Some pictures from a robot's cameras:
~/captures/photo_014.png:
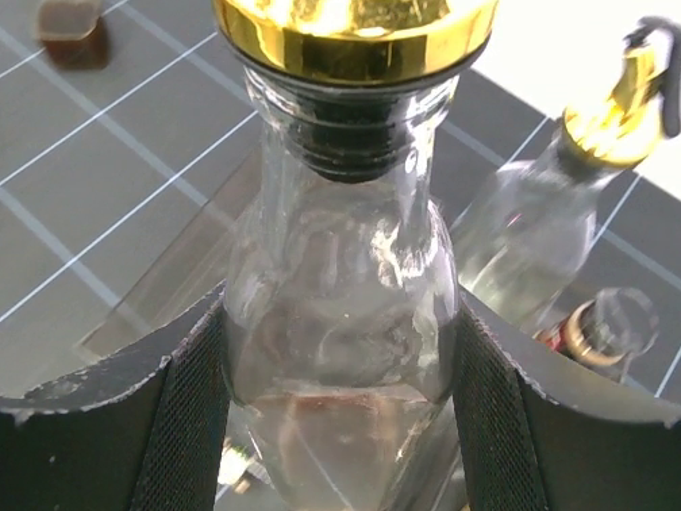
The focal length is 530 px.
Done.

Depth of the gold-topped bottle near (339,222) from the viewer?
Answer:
It's 4in away.
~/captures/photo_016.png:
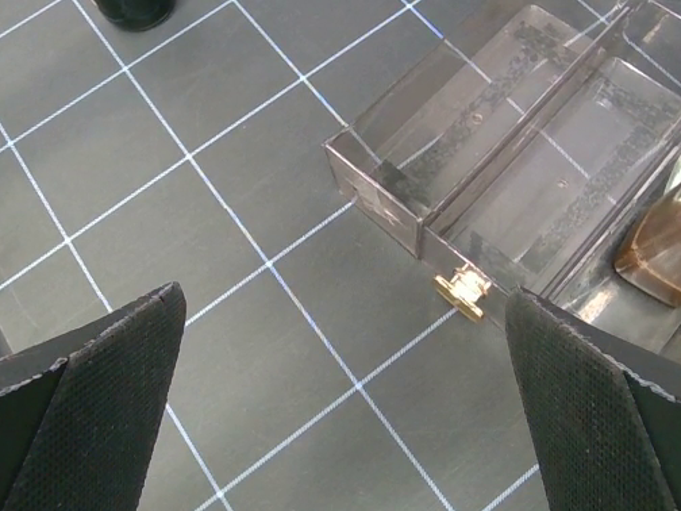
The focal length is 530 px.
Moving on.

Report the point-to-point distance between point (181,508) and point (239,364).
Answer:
Around 4in.
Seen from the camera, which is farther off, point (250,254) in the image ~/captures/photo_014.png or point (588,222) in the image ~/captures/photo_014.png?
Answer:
Point (588,222) in the image ~/captures/photo_014.png.
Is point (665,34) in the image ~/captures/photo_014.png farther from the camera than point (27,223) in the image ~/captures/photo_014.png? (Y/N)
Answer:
N.
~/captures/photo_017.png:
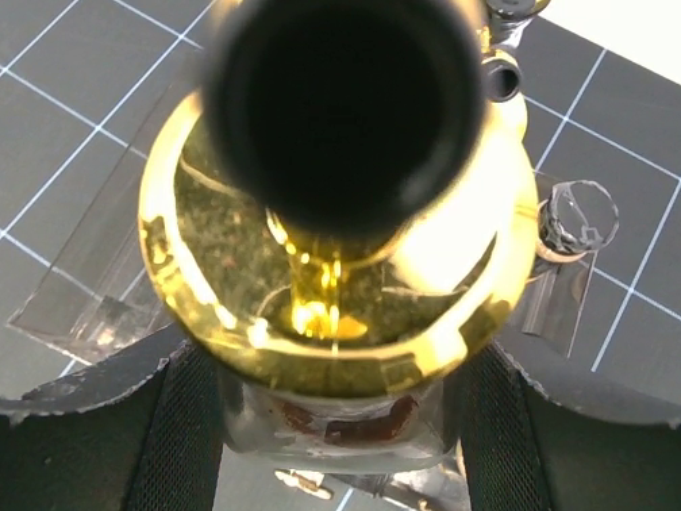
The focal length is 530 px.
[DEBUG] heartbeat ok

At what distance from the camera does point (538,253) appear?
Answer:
Its depth is about 13in.
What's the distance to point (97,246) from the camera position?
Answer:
16in from the camera.
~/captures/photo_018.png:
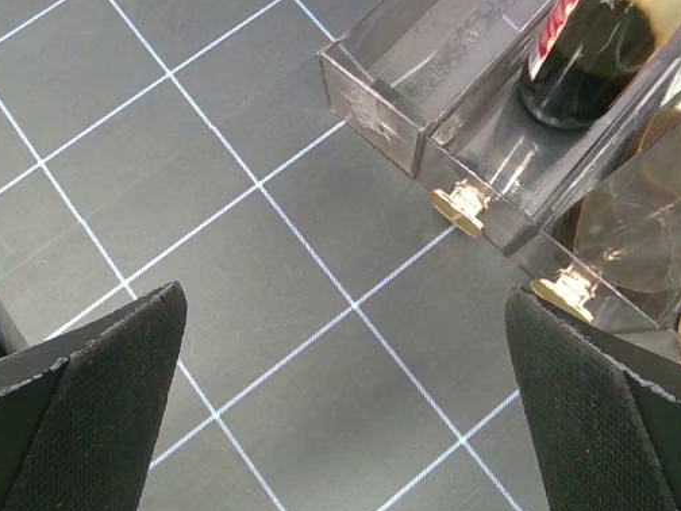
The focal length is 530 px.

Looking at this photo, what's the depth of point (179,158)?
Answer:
It's about 14in away.
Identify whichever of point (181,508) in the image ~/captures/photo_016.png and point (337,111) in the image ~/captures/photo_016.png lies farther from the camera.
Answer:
Point (337,111) in the image ~/captures/photo_016.png, it's more distant.
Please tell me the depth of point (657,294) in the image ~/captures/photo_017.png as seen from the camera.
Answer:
15in.
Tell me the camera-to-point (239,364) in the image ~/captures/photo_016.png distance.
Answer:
It's 14in away.
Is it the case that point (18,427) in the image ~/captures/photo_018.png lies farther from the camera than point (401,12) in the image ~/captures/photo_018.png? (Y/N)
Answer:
N.
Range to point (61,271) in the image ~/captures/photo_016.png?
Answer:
15in.
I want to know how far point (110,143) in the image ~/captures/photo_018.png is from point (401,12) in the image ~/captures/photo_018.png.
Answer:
They're about 9in apart.
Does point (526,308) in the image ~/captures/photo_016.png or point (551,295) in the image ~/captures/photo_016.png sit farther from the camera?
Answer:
Point (551,295) in the image ~/captures/photo_016.png is further.
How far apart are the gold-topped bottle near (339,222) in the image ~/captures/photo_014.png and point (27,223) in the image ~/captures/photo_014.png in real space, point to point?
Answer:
Just about 17in.
